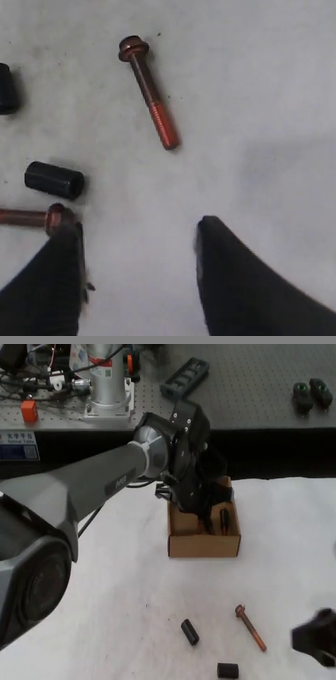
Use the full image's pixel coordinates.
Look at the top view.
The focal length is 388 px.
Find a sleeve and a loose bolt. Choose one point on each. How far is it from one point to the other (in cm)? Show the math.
Sleeve: at (2, 88), depth ≈ 24.2 cm
Loose bolt: at (148, 91), depth ≈ 21.9 cm
Difference in the image plane ≈ 9.0 cm
Depth difference = 24.2 − 21.9 = 2.3 cm
Distance = √(difference in the image plane² + depth difference²) = √(9.0² + 2.3²) = 9.3 cm
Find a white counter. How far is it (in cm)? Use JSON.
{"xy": [292, 53], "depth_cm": 20.1}
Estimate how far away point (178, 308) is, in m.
0.198
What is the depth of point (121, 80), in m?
0.231
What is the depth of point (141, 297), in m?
0.205
